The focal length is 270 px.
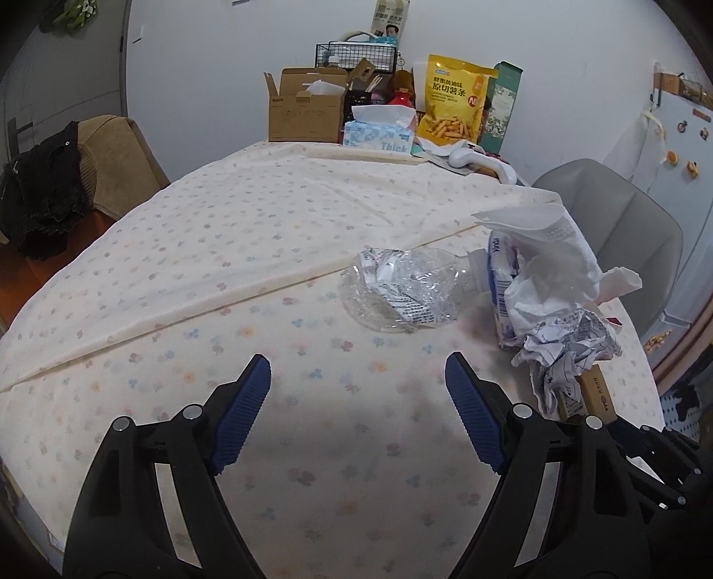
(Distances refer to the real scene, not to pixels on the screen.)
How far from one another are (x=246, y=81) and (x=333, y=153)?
803 millimetres

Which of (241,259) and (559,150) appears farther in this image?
(559,150)

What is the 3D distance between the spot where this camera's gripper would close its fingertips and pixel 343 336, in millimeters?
48

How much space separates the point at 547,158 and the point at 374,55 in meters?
0.751

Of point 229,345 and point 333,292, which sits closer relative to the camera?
point 229,345

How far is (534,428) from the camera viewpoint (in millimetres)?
61

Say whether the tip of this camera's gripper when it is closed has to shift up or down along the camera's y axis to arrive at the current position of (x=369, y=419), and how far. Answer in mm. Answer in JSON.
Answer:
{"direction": "down", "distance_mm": 38}

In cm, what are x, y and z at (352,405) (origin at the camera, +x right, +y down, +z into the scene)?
(-0.2, 6.6, 14.2)

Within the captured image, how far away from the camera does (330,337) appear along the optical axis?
6.90 inches

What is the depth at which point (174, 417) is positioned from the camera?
6.5 centimetres

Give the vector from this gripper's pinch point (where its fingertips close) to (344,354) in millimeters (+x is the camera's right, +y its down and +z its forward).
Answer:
(-7, 8, 36)

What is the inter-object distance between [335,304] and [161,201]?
29.1cm

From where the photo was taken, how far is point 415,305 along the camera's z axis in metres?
0.182

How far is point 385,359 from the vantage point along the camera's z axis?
6.57 inches

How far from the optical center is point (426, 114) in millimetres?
682

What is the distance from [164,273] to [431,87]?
2.599 ft

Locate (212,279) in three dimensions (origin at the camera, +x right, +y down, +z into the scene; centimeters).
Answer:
(-11.0, -0.5, 19.1)

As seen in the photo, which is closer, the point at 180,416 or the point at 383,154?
the point at 180,416

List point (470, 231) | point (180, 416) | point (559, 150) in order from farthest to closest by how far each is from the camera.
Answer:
point (559, 150) → point (470, 231) → point (180, 416)

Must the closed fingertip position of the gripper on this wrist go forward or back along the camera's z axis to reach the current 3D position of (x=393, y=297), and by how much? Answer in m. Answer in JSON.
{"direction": "forward", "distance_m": 0.052}

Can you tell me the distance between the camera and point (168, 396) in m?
0.126

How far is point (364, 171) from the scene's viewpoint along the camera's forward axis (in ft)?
1.343

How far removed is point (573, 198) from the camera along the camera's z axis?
52.4 cm

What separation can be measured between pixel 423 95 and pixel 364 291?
2.833ft

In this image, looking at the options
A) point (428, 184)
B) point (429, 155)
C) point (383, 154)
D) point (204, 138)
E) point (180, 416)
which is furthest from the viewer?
point (204, 138)

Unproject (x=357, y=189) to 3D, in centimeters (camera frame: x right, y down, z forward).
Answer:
(0.1, -12.8, 35.1)

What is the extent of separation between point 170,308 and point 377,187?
297 millimetres
